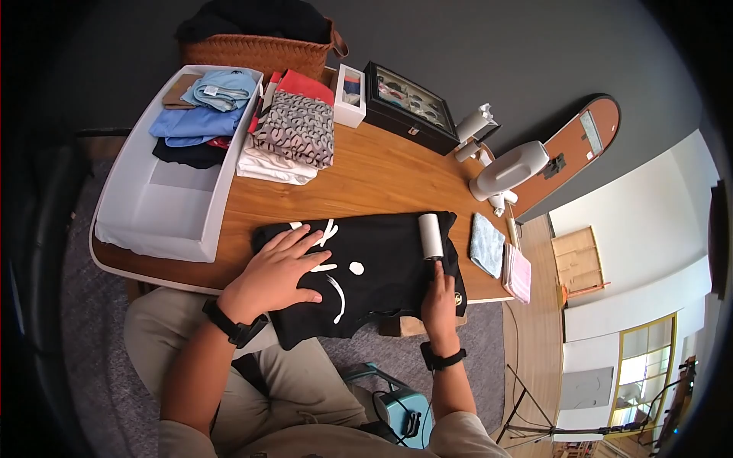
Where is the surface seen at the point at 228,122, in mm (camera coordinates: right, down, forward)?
(-240, -201, 309)

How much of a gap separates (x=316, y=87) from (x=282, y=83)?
8.0cm

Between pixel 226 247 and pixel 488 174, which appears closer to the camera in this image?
pixel 226 247

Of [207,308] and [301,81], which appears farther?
[301,81]

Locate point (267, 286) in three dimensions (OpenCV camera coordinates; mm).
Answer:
(-138, 64, 294)

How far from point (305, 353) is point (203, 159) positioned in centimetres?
48.0

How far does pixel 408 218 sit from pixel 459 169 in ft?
1.28

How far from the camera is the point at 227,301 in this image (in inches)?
10.20

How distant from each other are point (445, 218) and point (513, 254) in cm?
40.8

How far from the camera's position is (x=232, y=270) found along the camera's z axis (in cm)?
34.6

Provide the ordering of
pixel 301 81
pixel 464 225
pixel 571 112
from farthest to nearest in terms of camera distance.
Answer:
pixel 571 112
pixel 464 225
pixel 301 81

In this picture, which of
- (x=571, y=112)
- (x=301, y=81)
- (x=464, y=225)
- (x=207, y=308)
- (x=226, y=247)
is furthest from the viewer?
(x=571, y=112)

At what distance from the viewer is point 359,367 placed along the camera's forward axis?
1.11 m

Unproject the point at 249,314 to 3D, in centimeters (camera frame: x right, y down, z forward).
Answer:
(-15.9, 9.9, 27.1)

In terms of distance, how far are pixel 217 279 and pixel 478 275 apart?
66.0 cm

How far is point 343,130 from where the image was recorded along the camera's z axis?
1.878 ft

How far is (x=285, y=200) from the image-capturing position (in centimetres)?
43.5

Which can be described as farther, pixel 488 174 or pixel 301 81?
pixel 488 174

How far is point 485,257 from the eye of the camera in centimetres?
66.3

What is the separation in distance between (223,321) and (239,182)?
0.883 ft

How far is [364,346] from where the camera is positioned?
1.17 metres

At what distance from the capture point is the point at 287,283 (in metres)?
0.32

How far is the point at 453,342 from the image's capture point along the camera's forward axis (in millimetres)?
433
